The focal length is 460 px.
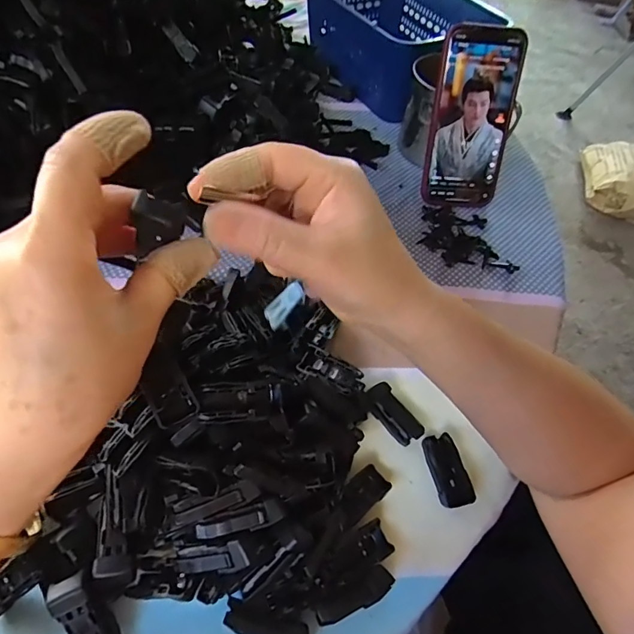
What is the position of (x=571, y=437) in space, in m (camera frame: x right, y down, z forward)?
(0.150, 0.071, 0.270)

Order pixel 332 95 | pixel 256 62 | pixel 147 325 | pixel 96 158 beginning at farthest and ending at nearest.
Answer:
pixel 332 95
pixel 256 62
pixel 147 325
pixel 96 158

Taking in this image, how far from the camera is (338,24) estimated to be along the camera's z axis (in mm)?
598

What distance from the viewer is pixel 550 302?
415mm

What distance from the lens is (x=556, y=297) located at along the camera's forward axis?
42.0cm

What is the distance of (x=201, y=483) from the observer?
0.746 ft

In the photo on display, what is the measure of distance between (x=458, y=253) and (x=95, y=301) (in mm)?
352

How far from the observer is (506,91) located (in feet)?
1.45

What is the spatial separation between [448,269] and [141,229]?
302mm

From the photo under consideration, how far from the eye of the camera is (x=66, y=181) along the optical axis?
151mm

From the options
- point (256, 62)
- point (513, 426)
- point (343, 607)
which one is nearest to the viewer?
point (343, 607)

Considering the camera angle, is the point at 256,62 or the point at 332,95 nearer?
the point at 256,62

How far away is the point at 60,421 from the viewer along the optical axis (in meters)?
0.16

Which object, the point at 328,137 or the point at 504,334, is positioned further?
the point at 328,137

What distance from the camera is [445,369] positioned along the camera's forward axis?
260 mm

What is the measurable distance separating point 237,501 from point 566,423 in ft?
0.64

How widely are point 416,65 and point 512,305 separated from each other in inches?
10.77

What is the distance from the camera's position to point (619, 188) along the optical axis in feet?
5.84

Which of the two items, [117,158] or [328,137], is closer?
[117,158]

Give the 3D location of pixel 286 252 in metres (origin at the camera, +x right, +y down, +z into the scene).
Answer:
(-0.013, -0.027, 0.189)

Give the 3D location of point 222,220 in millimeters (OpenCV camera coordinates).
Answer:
(-38, -38, 182)

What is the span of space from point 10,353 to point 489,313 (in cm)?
36.4

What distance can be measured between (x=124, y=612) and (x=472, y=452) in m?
0.23
